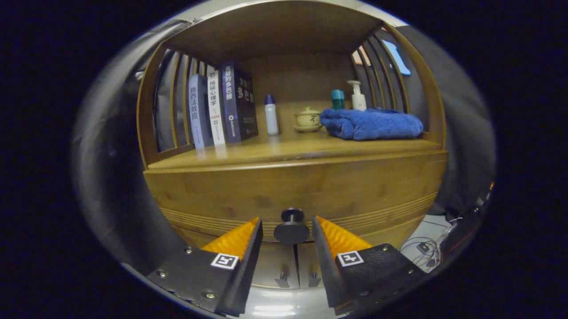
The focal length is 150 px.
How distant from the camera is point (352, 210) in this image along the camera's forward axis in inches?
6.02

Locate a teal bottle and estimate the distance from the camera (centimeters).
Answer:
(338,99), 37.4 centimeters

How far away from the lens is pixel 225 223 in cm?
17.2

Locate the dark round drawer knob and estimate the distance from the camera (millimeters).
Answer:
(291, 227), 121 millimeters

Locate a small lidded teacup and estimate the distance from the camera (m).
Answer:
(307, 119), 0.381 m

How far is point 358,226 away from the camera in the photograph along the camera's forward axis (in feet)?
0.524

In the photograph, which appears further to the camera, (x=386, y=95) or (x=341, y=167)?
(x=386, y=95)

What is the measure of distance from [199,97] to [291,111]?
30.9 cm

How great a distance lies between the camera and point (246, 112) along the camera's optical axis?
0.386 meters

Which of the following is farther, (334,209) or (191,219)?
(191,219)

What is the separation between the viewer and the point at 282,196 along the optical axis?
0.152m

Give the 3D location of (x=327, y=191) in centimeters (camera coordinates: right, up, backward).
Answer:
(4.2, -3.1, -14.7)

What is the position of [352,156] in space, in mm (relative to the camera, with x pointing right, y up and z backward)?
(71, 11, -148)

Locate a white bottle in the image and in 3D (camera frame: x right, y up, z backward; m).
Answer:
(271,115), at (-0.045, 0.164, -0.391)

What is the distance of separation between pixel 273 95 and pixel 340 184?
45.0 centimetres

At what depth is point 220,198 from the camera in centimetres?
16.0

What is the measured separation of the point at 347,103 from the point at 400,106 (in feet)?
0.794

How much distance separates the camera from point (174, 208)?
0.177m

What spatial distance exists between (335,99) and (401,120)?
0.248 meters

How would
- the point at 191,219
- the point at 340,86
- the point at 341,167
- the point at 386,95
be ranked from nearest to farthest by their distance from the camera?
1. the point at 341,167
2. the point at 191,219
3. the point at 386,95
4. the point at 340,86

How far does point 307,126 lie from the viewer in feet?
1.277

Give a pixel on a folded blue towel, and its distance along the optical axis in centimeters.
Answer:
(372, 123), 18.4 centimeters

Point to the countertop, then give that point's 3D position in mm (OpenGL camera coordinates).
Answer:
(284,150), at (-4, 21, -176)
